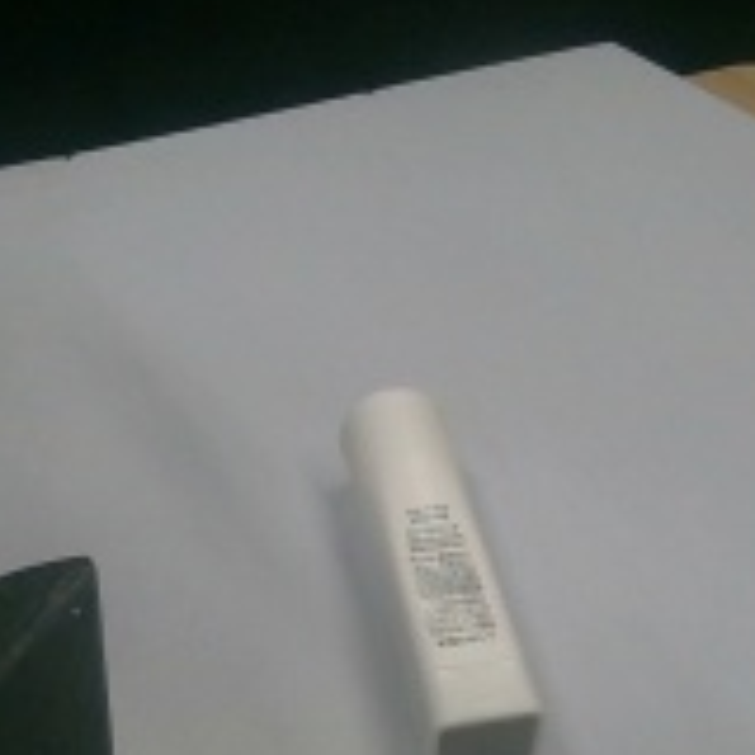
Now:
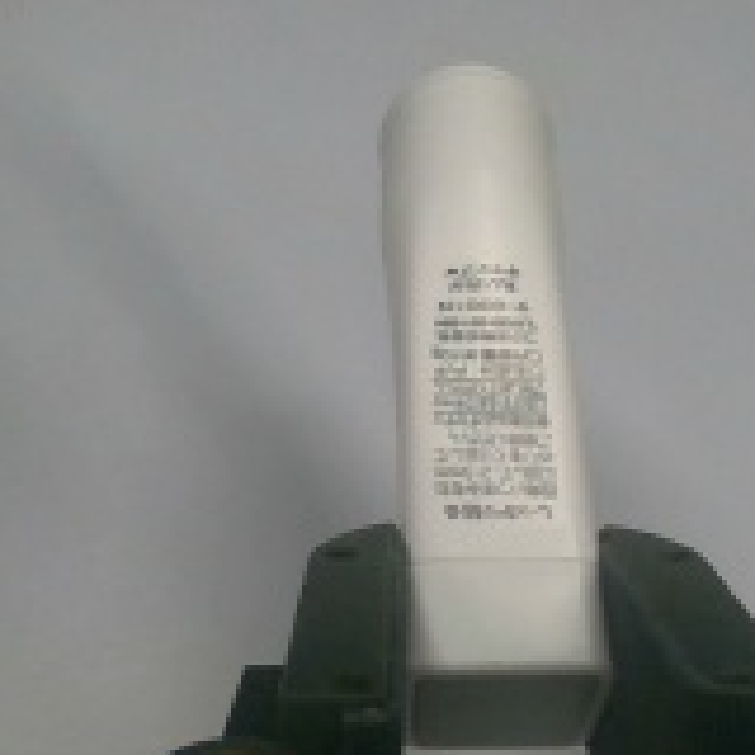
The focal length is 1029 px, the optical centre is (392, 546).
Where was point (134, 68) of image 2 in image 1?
[170, 255]
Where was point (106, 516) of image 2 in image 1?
[166, 637]
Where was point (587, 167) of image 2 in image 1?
[557, 322]
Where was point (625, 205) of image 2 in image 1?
[590, 354]
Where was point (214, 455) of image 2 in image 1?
[252, 583]
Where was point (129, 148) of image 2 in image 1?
[170, 325]
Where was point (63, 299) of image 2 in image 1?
[121, 457]
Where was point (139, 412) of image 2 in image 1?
[188, 550]
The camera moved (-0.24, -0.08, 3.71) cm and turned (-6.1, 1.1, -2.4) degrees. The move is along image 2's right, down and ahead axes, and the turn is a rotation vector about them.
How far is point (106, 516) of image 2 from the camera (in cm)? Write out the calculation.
In image 1: (166, 637)
Lens distortion: small
Corrected for the turn = (166, 637) rotated by (6.1, -1.1, 2.4) degrees = (145, 517)
Shift in x = 145 - 106 = 39 px
Pixels from centre = 145 - 392 = -247 px
Depth = (focal length * move right - pixels from centre * move ahead) / shift = (1029 * (-0.24) - (-247) * 3.71) / 39 = (-246.96 - (-916.37)) / 39 = 669.41 / 39 = 17.2 cm
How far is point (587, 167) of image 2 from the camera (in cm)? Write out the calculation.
In image 1: (557, 322)
Lens distortion: small
Corrected for the turn = (557, 322) rotated by (6.1, -1.1, 2.4) degrees = (553, 212)
Shift in y = 212 - 167 = 45 px
Pixels from centre = 212 - 546 = -334 px
Depth = (focal length * move down - pixels from centre * move ahead) / shift = (1029 * (-0.08) - (-334) * 3.71) / 45 = (-82.32 - (-1239.14)) / 45 = 1156.82 / 45 = 25.7 cm
